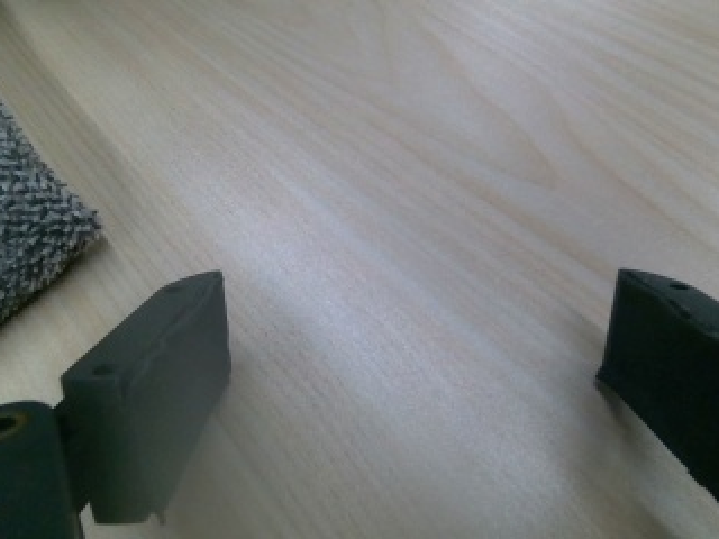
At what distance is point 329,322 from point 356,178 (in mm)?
40

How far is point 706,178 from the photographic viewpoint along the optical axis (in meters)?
0.123

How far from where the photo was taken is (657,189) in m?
0.122

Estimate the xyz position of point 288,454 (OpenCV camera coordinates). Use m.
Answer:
(-0.013, 0.035, 0.094)

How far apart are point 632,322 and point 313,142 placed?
0.090 metres

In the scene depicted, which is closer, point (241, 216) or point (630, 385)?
point (630, 385)

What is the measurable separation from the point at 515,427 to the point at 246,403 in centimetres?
5.4

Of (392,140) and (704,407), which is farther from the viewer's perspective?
(392,140)

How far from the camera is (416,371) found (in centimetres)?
10.1

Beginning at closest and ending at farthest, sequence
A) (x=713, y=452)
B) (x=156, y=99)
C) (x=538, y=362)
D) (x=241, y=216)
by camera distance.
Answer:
(x=713, y=452)
(x=538, y=362)
(x=241, y=216)
(x=156, y=99)

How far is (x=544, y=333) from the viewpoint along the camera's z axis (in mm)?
104

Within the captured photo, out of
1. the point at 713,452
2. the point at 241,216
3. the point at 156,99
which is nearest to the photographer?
the point at 713,452

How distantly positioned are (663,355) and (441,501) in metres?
0.046

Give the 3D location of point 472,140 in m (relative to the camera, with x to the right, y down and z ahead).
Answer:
(0.031, -0.035, 0.132)

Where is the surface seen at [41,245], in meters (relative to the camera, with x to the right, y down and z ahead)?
(-0.066, -0.005, 0.104)

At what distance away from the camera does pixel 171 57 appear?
0.153 m

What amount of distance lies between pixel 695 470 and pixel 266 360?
0.077 m

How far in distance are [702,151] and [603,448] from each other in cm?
8.7

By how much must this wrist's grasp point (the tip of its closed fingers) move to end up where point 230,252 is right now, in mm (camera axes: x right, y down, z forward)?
(-43, -10, 5)

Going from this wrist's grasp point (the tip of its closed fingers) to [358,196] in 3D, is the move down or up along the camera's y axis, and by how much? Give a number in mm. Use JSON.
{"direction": "up", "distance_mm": 25}

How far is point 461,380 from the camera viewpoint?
100 millimetres

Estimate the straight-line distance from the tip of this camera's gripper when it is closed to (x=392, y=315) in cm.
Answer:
0.8

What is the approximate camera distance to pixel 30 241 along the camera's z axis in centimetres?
10.2

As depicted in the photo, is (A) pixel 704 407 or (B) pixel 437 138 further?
(B) pixel 437 138

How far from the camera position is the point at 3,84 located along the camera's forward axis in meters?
0.150

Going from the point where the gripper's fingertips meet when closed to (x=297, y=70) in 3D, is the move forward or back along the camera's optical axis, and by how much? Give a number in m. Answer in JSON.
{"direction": "forward", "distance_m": 0.036}

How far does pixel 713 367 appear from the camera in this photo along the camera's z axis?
63mm
